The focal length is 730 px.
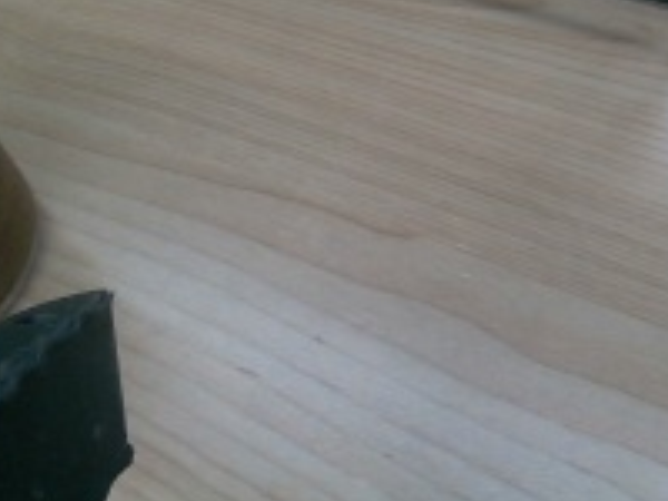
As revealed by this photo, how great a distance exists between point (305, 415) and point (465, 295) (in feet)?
0.152

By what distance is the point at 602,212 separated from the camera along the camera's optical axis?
0.581ft

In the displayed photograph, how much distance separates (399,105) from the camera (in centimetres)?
20.2

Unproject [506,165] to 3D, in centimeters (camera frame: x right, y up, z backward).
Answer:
(4.5, 2.2, -18.8)

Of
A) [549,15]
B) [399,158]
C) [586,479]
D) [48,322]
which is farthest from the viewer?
[549,15]

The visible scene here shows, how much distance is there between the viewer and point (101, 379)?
8.5cm

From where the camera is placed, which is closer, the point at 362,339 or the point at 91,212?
the point at 362,339

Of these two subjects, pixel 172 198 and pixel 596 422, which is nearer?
pixel 596 422

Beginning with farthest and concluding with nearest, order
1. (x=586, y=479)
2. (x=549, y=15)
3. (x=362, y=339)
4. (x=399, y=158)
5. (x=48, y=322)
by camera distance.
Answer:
(x=549, y=15)
(x=399, y=158)
(x=362, y=339)
(x=586, y=479)
(x=48, y=322)

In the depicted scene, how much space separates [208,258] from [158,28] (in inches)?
3.42

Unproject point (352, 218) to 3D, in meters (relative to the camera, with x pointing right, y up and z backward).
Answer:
(0.005, 0.008, -0.183)

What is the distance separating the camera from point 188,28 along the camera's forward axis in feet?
0.743

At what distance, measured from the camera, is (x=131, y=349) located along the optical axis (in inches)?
6.70

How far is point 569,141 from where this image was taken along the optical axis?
190 millimetres

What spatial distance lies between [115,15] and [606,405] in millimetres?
184

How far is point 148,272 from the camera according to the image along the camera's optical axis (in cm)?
18.1

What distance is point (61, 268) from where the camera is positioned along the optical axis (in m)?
0.184

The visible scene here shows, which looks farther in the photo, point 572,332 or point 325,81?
point 325,81

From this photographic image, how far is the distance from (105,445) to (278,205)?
108 mm

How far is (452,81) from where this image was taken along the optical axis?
0.205 metres

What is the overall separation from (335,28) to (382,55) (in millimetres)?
19

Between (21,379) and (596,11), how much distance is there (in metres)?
0.199

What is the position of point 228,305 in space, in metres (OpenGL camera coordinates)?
(-0.024, -0.013, -0.173)
